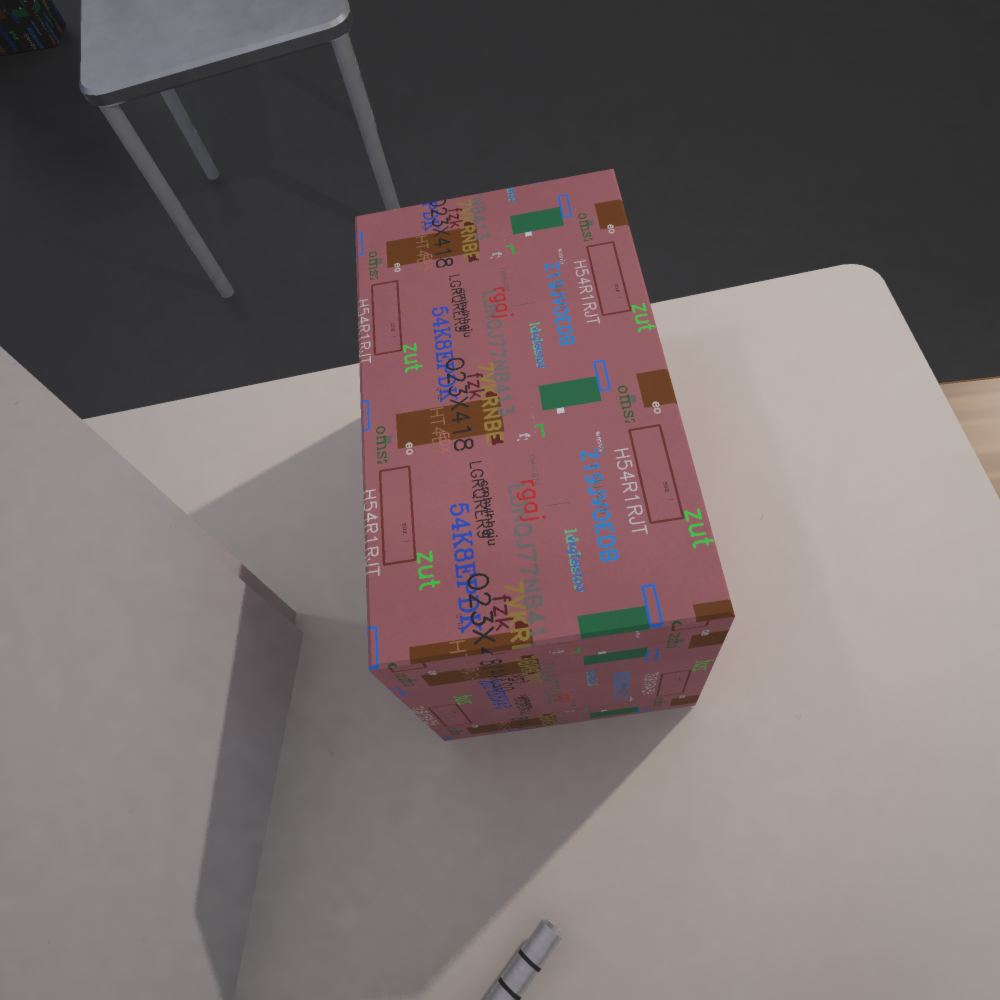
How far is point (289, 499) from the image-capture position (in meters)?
0.256

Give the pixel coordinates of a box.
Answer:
(526,468)

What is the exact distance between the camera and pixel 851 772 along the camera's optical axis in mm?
196

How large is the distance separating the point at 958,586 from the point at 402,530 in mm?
161

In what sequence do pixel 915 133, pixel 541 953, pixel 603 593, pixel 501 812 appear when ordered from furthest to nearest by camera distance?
pixel 915 133 → pixel 501 812 → pixel 541 953 → pixel 603 593

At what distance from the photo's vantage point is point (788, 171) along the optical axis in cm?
153.1

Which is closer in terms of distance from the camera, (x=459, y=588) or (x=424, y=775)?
(x=459, y=588)

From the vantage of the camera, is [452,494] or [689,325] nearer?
[452,494]

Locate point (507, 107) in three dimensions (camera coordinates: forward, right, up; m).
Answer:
(1.734, 0.017, 0.896)

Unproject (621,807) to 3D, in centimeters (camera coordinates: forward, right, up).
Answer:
(19.9, 3.2, -8.1)

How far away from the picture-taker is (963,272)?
136.3 centimetres

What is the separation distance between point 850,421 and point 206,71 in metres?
1.267

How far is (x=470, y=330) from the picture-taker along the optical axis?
7.08 inches

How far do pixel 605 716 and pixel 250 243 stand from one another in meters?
1.654

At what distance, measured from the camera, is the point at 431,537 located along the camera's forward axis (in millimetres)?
156

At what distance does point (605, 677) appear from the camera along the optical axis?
0.558 feet

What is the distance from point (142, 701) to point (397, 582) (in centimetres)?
5.7

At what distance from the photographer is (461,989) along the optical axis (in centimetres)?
18.5
